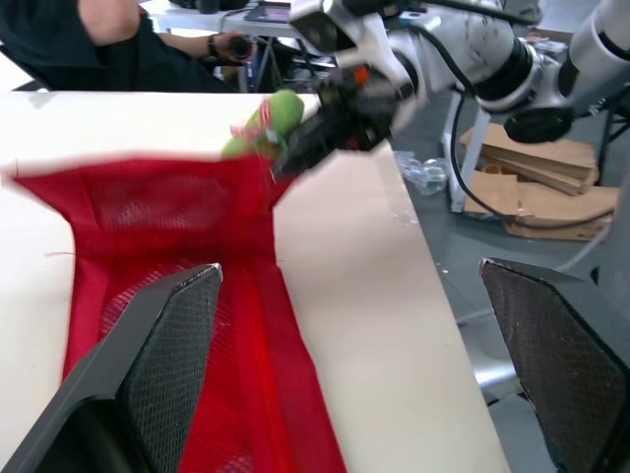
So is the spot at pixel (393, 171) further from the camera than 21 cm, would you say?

Yep

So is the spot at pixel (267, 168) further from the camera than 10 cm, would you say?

Yep

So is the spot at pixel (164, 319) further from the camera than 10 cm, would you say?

Nope

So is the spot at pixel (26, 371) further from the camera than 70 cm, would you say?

Nope

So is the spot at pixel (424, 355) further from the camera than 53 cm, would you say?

Nope

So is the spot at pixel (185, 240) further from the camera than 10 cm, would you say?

Yep

